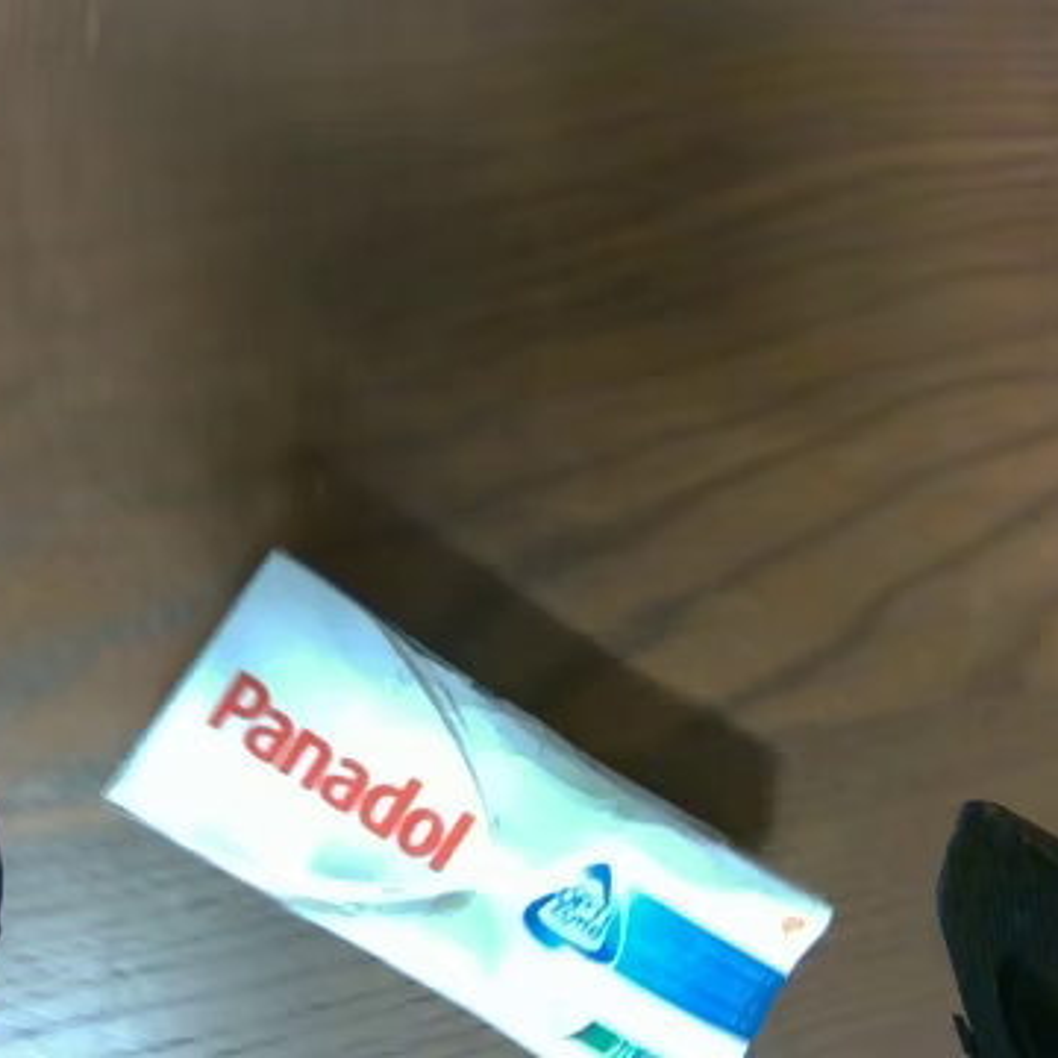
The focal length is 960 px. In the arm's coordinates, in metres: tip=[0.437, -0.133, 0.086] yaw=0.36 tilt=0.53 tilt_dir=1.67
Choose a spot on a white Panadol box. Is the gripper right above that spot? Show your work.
White Panadol box: pixel (336, 768)
Spot straight below the gripper: (408, 766)
Offset right in the picture ~ -0.012 m
Offset up in the picture ~ -0.001 m
Picture right, in the arm's axes = (cos(yaw), sin(yaw)) = (cos(0.36), sin(0.36)) = (0.936, 0.352)
Picture up, in the arm's axes = (-sin(yaw), cos(yaw)) = (-0.352, 0.936)
Move = offset right * picture right + offset up * picture up = -0.012 * (0.936, 0.352) + (-0.001) * (-0.352, 0.936) = (-0.011, -0.005) m
Goal = tip + move = (0.437, -0.133) + (-0.011, -0.005) = (0.426, -0.138) m
Distance to move = sqrt((-0.011)**2 + (-0.005)**2) = 0.012 m
Lined up (within 0.02 m)? 0.012 < 0.02, so yes
